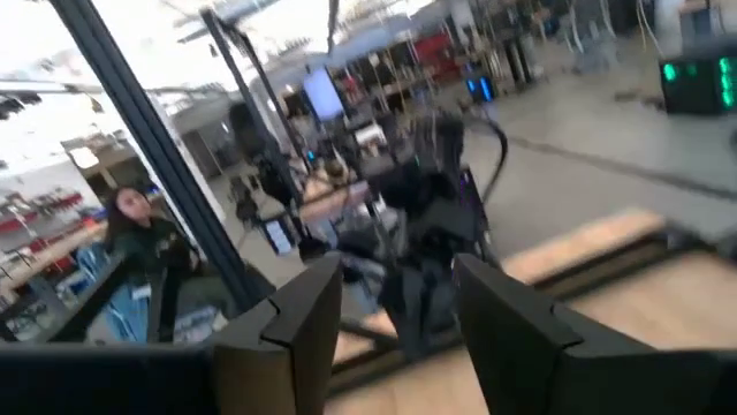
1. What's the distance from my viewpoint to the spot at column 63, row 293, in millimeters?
The depth is 3430 millimeters.
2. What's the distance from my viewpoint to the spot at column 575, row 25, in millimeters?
The depth is 4880 millimeters.
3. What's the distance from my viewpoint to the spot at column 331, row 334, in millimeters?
The depth is 90 millimeters.
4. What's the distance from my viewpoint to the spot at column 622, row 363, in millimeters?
The depth is 47 millimeters.
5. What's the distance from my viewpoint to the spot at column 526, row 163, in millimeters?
The depth is 3506 millimeters.
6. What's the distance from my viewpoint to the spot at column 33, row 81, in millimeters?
The depth is 3531 millimeters.
